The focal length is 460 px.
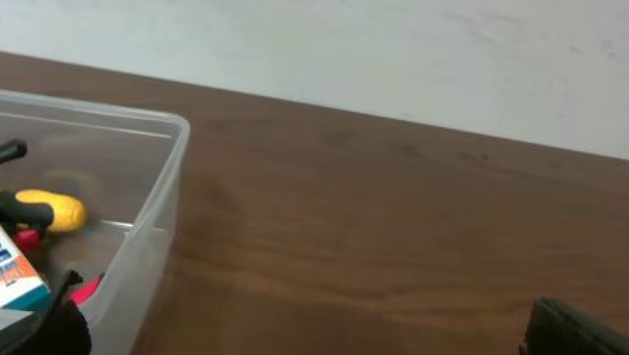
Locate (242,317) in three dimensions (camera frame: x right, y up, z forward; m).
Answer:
(-0.049, -0.095, 0.311)

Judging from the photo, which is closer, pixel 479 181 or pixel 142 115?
pixel 142 115

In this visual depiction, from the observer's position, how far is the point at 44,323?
0.08 metres

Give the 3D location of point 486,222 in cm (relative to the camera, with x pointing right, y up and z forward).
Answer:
(16.8, -4.4, 45.4)

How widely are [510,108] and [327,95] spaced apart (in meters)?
0.24

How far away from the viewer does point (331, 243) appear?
1.280 feet

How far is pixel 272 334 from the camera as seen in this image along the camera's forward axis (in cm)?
30.3

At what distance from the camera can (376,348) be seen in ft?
1.00

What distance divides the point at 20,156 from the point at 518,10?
1.718 feet

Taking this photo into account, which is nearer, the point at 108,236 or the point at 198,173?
the point at 108,236

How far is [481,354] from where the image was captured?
316 mm

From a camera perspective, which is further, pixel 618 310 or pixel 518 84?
pixel 518 84

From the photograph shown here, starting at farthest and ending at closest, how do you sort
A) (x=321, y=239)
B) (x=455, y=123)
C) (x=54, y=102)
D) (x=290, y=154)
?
(x=455, y=123), (x=290, y=154), (x=321, y=239), (x=54, y=102)

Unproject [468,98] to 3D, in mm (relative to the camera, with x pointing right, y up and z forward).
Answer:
(199, 103, 597)

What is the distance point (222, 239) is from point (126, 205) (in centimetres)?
8.0

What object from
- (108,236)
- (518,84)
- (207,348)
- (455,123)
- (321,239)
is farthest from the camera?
(455,123)

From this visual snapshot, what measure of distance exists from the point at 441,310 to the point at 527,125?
367 millimetres

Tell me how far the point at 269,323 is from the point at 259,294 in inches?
1.01

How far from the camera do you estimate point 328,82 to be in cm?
60.3

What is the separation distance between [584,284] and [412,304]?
6.47 inches

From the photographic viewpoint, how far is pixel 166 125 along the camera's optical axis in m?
0.32

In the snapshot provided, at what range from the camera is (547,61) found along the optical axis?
56.1cm

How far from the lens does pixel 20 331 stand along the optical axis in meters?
0.08
